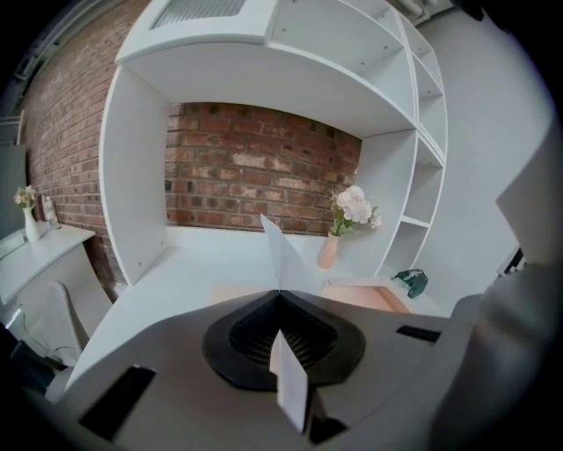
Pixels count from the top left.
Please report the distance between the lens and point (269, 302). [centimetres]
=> That's 9.0 cm.
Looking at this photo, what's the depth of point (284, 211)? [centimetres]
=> 54.8 cm.
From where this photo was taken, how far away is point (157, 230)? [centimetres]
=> Point (157, 230) sits about 33.4 cm away.
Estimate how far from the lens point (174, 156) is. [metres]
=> Close to 0.383 m.
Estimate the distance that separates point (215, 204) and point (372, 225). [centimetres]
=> Somewhere around 54.0 cm.
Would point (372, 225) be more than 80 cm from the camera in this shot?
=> no
